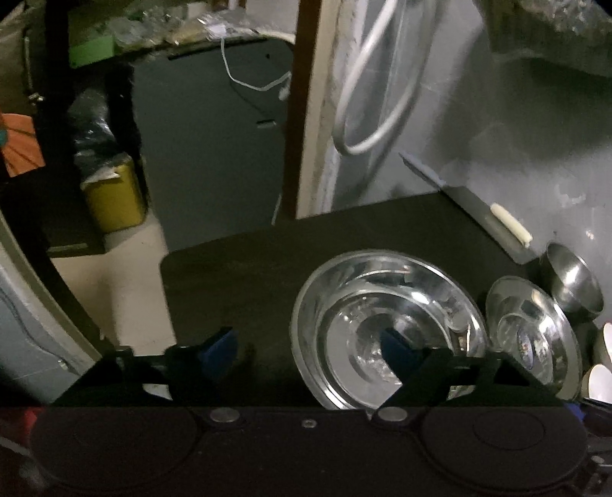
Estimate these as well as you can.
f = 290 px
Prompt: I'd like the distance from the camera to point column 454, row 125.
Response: That's 0.416 meters.

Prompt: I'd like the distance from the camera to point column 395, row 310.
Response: That's 0.192 meters.

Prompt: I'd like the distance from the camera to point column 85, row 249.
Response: That's 1.113 meters.

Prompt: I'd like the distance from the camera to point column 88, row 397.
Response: That's 0.057 meters.

